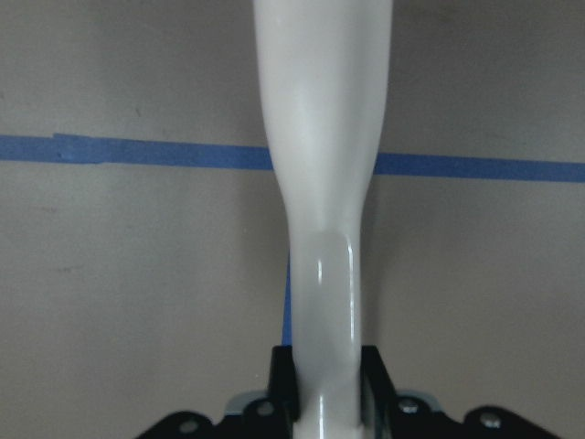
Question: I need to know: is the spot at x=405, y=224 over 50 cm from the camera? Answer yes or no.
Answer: no

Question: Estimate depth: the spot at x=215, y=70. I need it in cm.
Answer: roughly 16.6 cm

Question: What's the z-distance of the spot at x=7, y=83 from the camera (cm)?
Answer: roughly 15.6 cm

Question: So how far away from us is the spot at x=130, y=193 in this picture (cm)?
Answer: roughly 17.6 cm

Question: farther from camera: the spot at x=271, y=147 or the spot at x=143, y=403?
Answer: the spot at x=143, y=403

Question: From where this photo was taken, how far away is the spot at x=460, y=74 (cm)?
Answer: roughly 18.4 cm

